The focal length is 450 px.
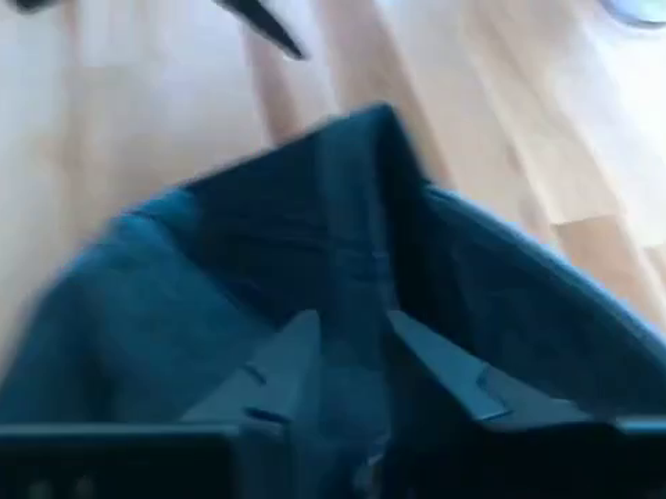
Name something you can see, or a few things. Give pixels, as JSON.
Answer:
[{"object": "hat", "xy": [350, 326]}]

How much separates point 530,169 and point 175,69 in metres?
0.193

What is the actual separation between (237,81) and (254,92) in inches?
0.46

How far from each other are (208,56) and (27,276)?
0.475ft

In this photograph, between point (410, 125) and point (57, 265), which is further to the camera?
point (410, 125)

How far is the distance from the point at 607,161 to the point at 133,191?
0.241 metres

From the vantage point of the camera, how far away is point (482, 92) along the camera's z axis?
0.256 metres

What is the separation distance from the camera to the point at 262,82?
0.239 metres

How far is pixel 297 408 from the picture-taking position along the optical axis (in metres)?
0.065

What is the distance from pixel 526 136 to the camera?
246mm

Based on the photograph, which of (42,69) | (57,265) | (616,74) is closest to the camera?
(57,265)

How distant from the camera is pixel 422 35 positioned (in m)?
0.270

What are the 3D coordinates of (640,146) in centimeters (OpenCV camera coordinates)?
(16.7, -5.6, 25.2)

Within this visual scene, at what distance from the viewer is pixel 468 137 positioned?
9.48 inches

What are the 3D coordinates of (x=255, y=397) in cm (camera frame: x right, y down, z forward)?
(-1.1, 2.1, 6.4)

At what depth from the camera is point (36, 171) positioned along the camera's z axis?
200 mm

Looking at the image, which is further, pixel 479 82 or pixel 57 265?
pixel 479 82

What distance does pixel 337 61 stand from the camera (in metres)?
0.253
